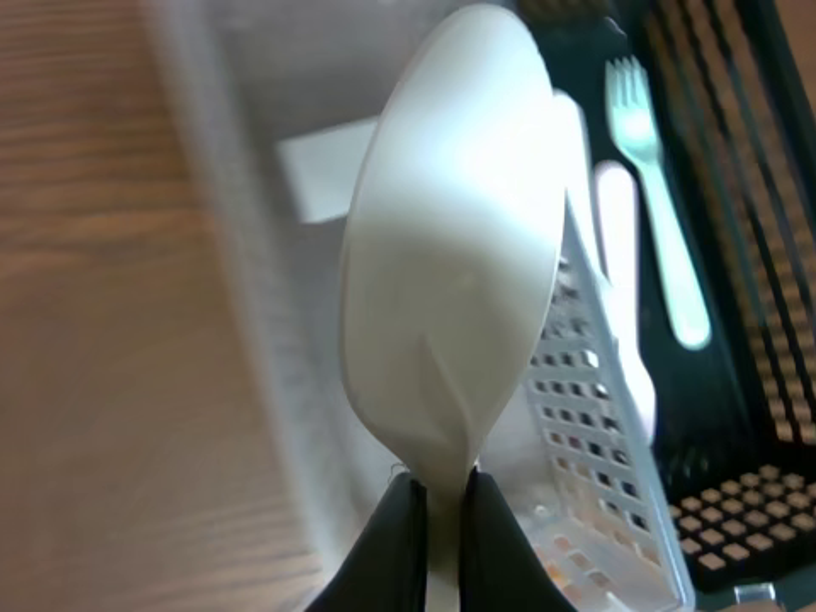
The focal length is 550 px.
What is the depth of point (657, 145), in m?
0.30
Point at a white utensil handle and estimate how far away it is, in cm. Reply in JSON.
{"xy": [687, 308], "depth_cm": 30.0}
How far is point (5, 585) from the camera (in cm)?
24.7
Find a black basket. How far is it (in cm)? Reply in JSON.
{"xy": [789, 451], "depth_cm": 28.5}
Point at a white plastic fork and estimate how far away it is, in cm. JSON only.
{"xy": [633, 130], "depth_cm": 30.3}
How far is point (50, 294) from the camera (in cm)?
26.1
